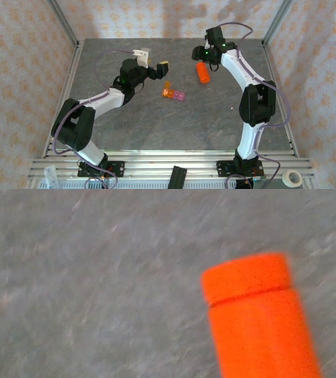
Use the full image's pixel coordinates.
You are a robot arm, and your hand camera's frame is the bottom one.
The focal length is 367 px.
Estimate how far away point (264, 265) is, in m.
0.194
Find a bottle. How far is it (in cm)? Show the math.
Position in the image: (265, 357)
Opposite edges: (222, 374), (315, 352)
Size in pixels = sqrt((315 - 222)^2 + (374 - 352)^2) = 96 px
Physical size ≈ 5.0 cm
Distance = focal length * physical size / size in pixels = 367 * 5.0 / 96 = 19.1 cm
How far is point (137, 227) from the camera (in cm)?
26.9
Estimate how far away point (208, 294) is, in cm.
21.1
